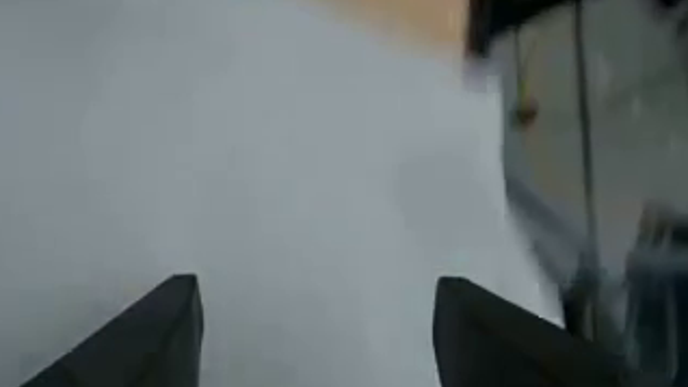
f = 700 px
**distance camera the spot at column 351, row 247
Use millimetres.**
247 millimetres.

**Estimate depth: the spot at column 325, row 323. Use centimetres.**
Depth: 22.5 centimetres.

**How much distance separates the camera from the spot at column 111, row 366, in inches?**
Close to 2.8 inches.

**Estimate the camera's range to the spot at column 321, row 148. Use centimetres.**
25.1 centimetres.

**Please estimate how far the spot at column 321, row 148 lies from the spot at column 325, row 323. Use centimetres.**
Around 6.3 centimetres, point to point.

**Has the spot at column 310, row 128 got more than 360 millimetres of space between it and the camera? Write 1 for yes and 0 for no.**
0

